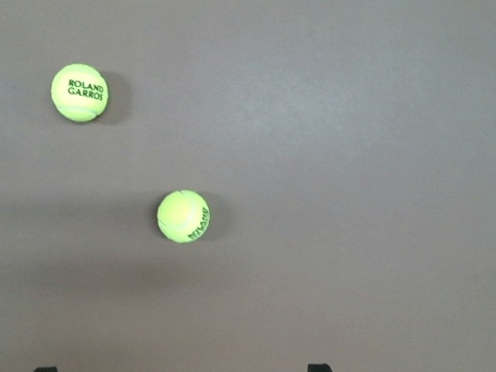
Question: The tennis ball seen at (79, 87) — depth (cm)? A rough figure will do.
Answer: Depth: 49 cm.

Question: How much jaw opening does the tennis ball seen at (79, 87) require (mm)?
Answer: Probably around 66 mm.

